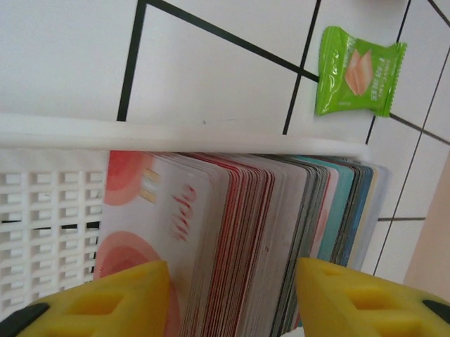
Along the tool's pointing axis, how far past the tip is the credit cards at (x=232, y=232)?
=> 0.008 meters
